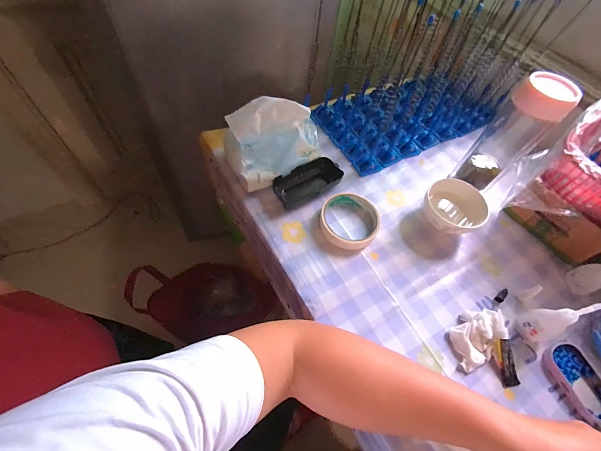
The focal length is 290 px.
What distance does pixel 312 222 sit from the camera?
0.426 m

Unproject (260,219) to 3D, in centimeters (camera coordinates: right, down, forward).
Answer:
(-5.9, -0.9, 41.7)

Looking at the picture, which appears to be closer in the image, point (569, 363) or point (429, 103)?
point (569, 363)

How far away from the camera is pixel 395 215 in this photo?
0.447m

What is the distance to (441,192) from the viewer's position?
1.362ft

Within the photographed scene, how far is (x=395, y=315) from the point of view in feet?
1.197

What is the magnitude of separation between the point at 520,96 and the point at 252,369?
1.464 ft

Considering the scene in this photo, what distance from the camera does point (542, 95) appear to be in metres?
0.353

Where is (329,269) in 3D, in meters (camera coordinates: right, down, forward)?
(0.038, 0.060, 0.388)

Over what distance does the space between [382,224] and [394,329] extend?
0.152 meters

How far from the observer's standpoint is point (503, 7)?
0.503 meters

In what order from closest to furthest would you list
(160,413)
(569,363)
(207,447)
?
(160,413), (207,447), (569,363)

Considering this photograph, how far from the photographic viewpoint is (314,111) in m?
0.547

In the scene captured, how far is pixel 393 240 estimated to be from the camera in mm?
422

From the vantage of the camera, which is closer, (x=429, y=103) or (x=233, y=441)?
(x=233, y=441)

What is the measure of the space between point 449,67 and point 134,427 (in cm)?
70.5

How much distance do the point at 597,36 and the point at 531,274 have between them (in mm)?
457

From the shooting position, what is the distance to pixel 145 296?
0.845 m

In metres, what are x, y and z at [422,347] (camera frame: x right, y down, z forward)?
(0.146, 0.147, 0.346)

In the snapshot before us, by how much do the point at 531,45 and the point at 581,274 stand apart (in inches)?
15.84

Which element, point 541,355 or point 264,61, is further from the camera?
point 264,61

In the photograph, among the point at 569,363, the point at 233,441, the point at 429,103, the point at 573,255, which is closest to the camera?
the point at 233,441

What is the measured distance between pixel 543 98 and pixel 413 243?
0.773 ft
